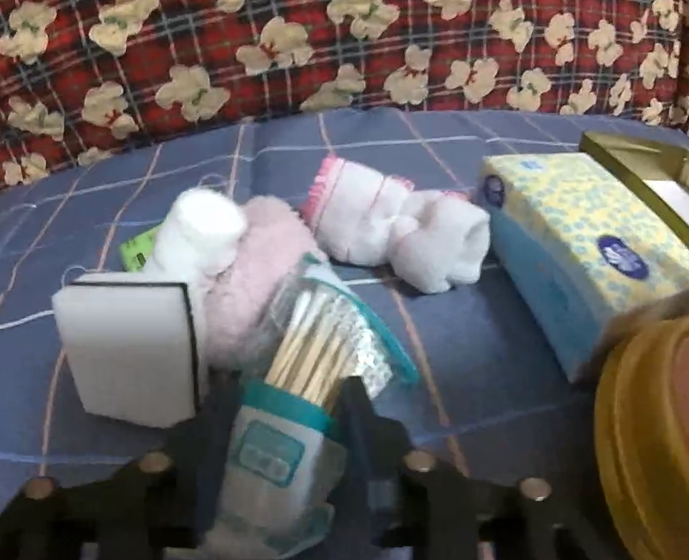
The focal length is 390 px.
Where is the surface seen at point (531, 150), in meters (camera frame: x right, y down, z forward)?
(0.197, -0.132, 0.355)

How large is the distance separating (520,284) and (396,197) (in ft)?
0.267

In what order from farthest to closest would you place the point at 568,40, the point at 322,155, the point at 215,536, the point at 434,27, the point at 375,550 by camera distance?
1. the point at 568,40
2. the point at 434,27
3. the point at 322,155
4. the point at 375,550
5. the point at 215,536

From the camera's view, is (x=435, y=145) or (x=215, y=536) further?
(x=435, y=145)

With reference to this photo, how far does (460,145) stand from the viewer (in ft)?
1.157

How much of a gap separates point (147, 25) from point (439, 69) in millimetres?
328

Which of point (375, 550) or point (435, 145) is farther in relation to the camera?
point (435, 145)

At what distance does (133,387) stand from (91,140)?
37.4 cm

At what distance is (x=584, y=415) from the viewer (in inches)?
5.67

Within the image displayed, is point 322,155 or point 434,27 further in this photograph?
point 434,27

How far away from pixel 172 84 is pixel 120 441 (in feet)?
1.148

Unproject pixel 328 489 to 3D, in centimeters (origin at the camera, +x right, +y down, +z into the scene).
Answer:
(-0.3, 6.1, 10.3)

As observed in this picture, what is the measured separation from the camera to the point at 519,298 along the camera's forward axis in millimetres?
199

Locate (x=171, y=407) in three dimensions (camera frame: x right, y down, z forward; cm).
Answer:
(-6.5, 4.9, 13.2)

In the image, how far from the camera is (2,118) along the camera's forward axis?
0.291 m

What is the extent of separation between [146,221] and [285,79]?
22.2 centimetres

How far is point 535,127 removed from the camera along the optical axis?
41.0 cm

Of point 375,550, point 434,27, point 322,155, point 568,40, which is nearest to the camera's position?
point 375,550

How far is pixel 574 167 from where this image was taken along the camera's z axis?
19.9cm

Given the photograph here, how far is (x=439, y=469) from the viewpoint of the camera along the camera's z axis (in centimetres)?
7.7

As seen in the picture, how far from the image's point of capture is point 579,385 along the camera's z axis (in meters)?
0.153

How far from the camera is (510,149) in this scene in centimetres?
35.1

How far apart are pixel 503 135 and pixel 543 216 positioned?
259 mm
